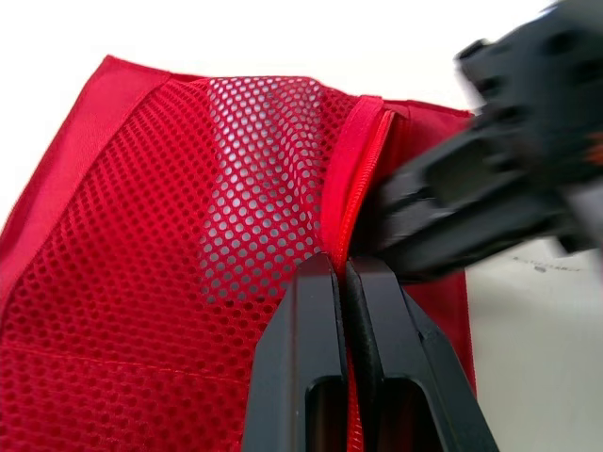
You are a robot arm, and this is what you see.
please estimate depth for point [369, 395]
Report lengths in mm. about 62 millimeters
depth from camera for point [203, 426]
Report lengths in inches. about 3.8 inches
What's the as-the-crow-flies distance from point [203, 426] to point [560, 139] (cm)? about 10.7 centimeters
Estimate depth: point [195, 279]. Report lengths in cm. about 11.6 centimeters
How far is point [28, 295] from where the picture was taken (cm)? about 11.6 centimeters
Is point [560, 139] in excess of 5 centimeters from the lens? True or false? true
